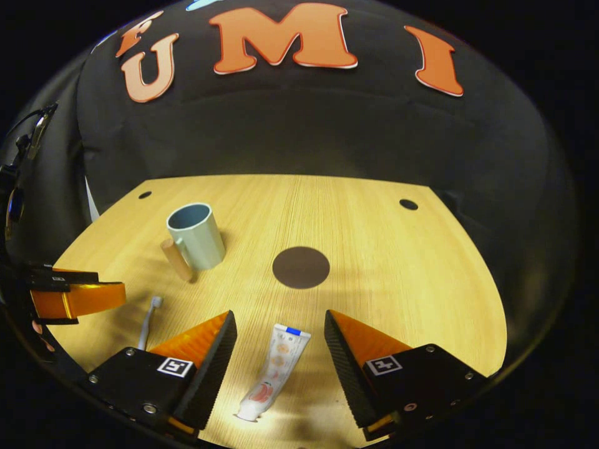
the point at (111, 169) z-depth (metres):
0.479
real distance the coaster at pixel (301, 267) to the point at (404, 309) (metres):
0.182
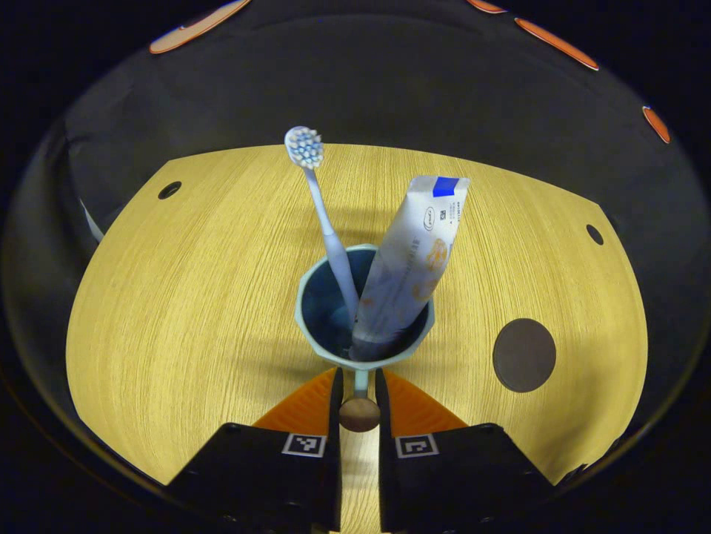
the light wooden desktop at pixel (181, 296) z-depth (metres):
0.243
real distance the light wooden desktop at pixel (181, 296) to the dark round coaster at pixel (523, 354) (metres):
0.425
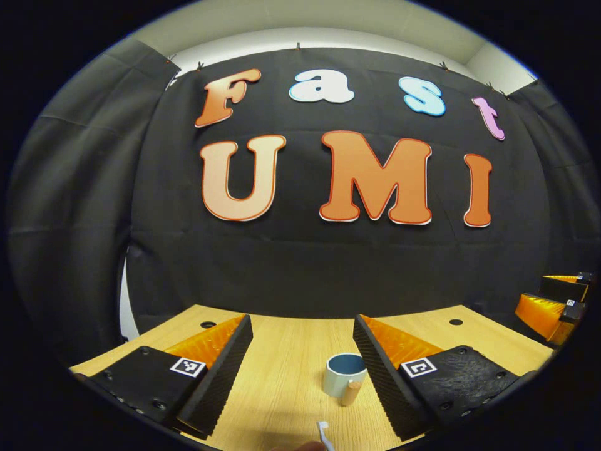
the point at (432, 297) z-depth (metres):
0.619
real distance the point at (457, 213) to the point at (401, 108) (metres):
0.526
